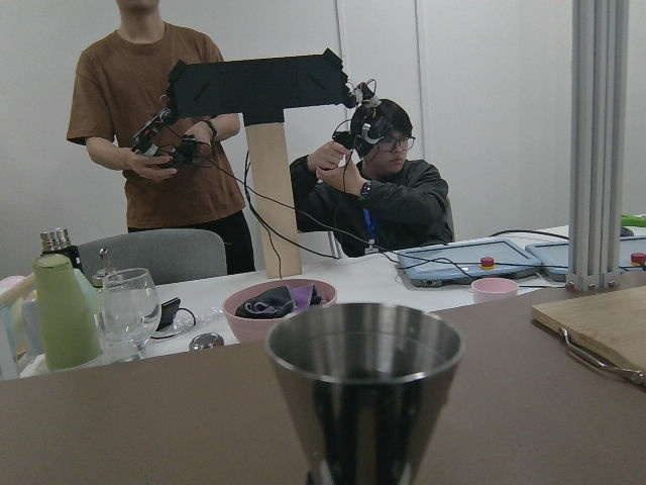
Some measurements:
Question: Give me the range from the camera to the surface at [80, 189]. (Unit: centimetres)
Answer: 231.8 centimetres, roughly.

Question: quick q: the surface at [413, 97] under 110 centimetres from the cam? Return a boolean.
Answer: False

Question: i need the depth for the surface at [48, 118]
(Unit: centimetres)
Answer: It's roughly 222.1 centimetres from the lens.

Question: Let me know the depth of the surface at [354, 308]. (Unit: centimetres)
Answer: Roughly 12.9 centimetres.

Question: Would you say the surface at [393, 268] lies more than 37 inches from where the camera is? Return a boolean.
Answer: True

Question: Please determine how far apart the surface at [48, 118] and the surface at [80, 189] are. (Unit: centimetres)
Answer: My estimate is 35.3 centimetres.

